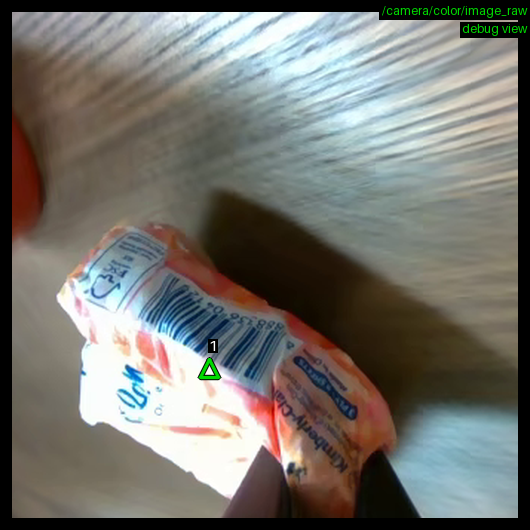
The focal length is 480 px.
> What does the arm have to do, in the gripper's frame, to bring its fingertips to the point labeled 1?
left: 0.020 meters, up: 0.021 meters, back: 0.001 meters
